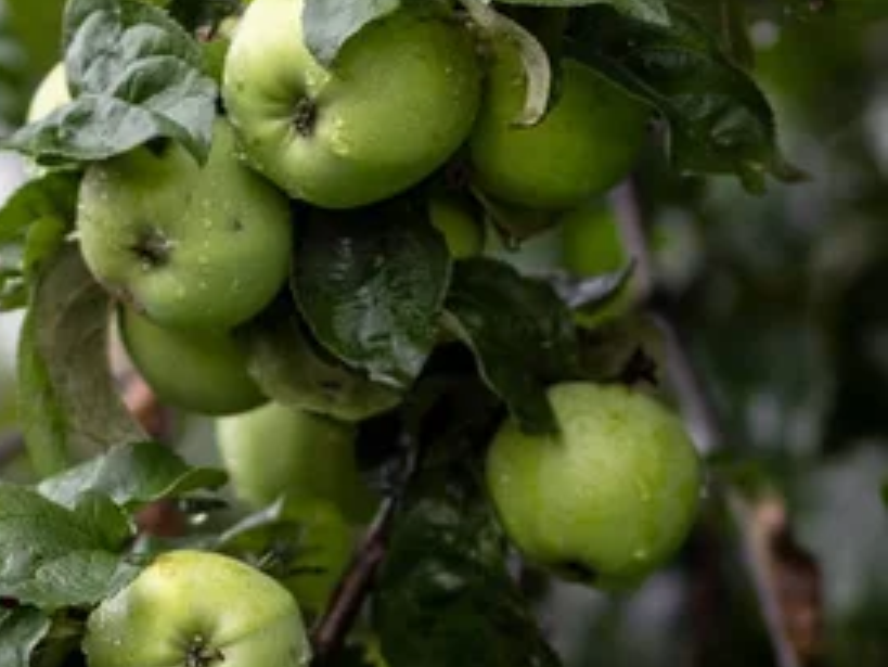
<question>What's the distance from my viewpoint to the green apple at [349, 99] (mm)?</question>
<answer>That's 826 millimeters.</answer>
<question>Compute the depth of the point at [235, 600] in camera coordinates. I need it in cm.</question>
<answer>Depth: 82.6 centimeters.</answer>
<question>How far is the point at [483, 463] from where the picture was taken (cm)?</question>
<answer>I'd estimate 94.5 centimeters.</answer>
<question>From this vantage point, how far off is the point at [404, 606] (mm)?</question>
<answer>Looks like 930 millimeters.</answer>
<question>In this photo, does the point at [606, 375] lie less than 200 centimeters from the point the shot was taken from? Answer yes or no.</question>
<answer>Yes.</answer>
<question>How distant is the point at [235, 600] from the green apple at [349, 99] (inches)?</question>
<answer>My estimate is 4.8 inches.</answer>
